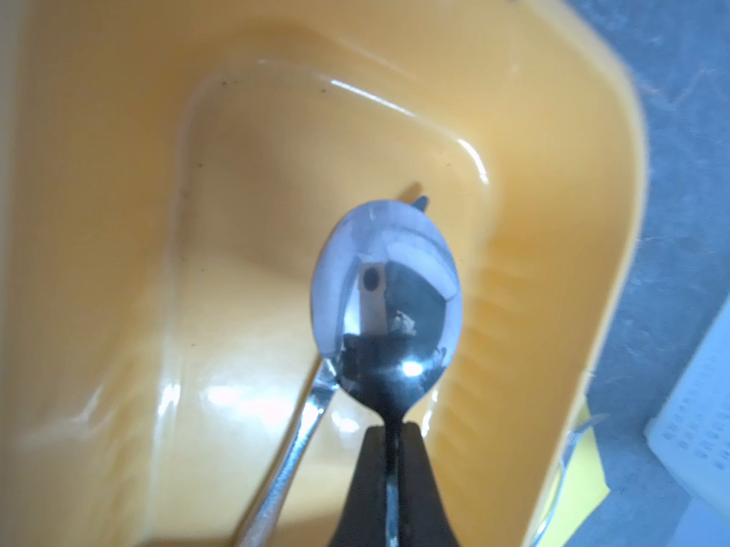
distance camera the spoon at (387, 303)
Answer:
around 85 mm
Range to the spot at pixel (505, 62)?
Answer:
around 90 mm
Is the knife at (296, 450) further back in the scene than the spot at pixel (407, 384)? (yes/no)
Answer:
yes
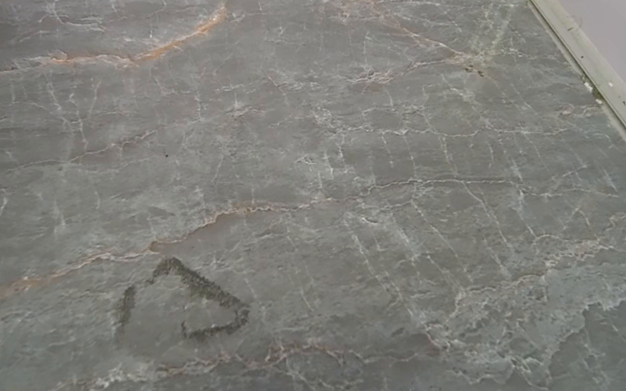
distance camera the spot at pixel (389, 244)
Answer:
around 208 mm
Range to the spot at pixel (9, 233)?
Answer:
around 181 mm
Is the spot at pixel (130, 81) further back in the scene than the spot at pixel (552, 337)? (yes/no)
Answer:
yes
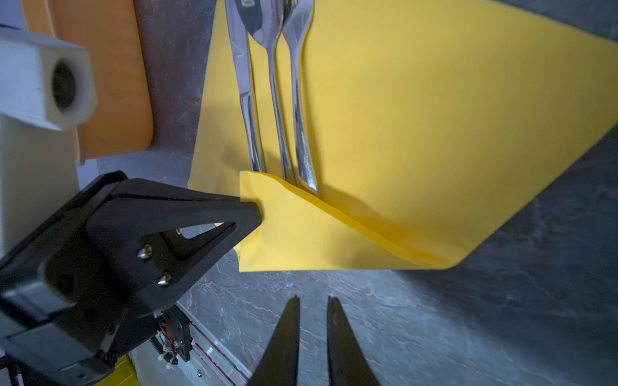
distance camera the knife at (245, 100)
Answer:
around 147 mm
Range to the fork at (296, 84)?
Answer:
around 120 mm
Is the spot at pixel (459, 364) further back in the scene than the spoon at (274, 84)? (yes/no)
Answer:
no
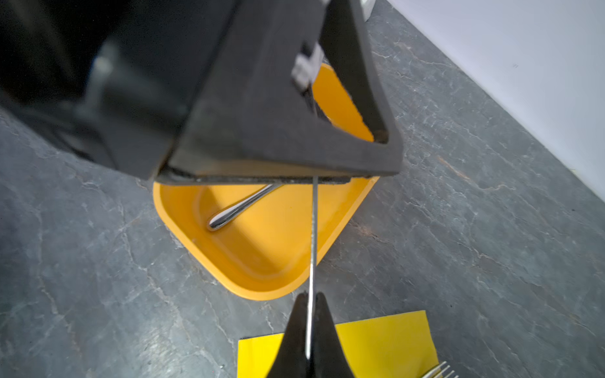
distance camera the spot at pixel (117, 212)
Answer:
around 244 mm
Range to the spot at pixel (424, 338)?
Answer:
around 235 mm
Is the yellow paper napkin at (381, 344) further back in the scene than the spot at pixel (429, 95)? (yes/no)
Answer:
no
